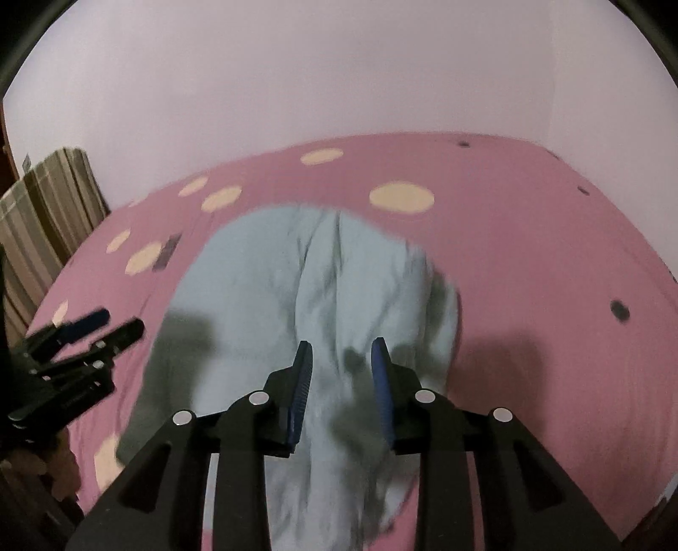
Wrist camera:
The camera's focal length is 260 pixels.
Operator: From where this photo was taken, how far away is the bed sheet at pixel <530, 254>? Answer in a sentence.
Robot: The distance from the camera to the bed sheet at pixel <530, 254> is 27.2 centimetres.
Operator: Is the spot at <137, 240> in excess of 90 centimetres from the lens? True or false?
Robot: false
Operator: How distant is the bed sheet at pixel <530, 254> from the spot at <374, 89>? Answer in a sentence.
Robot: The distance separating the spot at <374, 89> and the bed sheet at pixel <530, 254> is roughly 65.7 centimetres.
